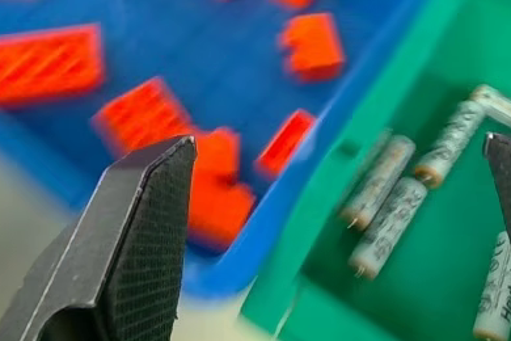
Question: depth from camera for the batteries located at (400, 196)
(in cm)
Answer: It's 23.2 centimeters away.

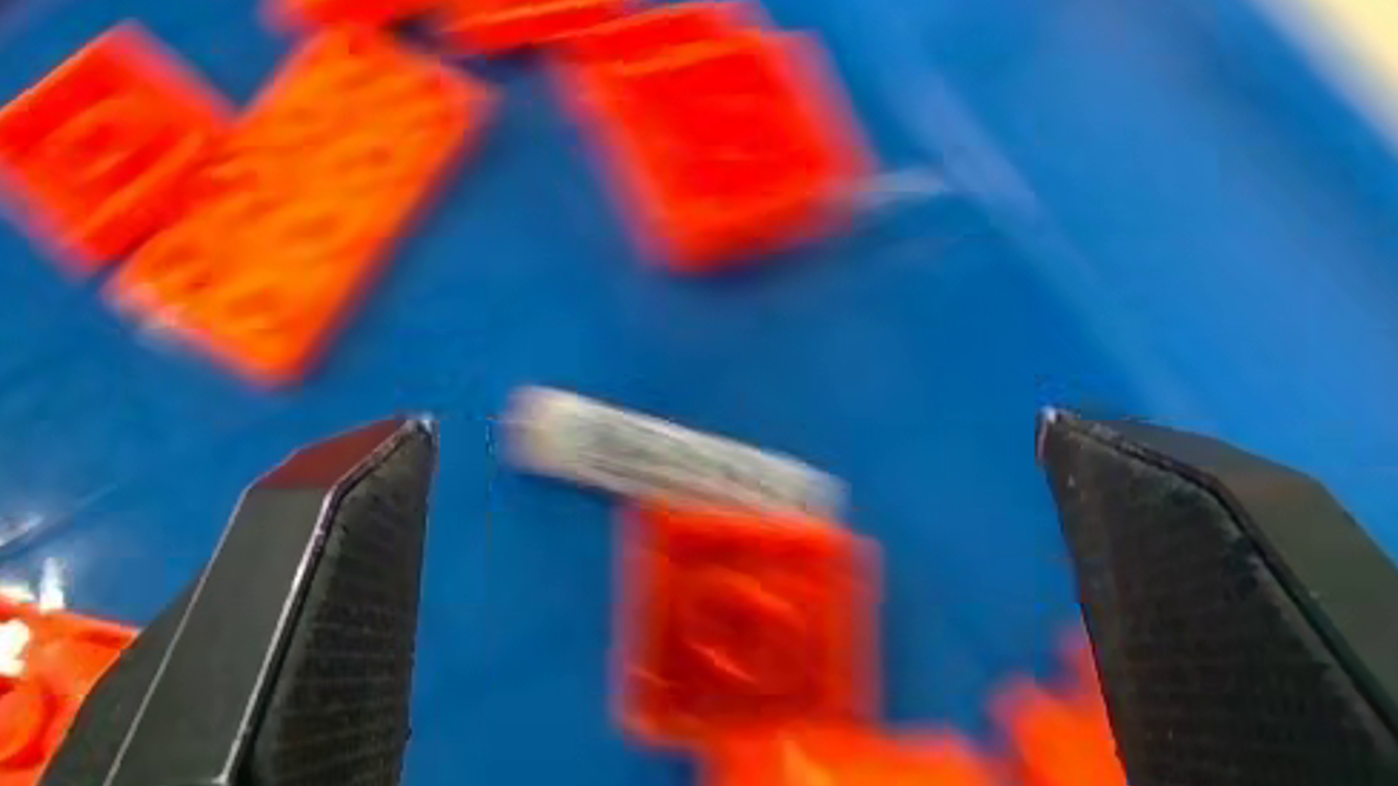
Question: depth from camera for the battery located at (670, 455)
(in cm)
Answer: It's 16.8 centimeters away.

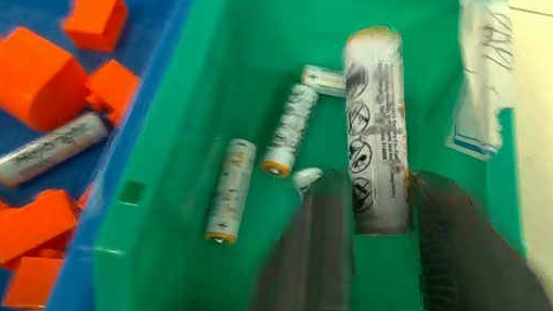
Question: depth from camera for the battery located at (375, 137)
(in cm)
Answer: It's 10.5 centimeters away.

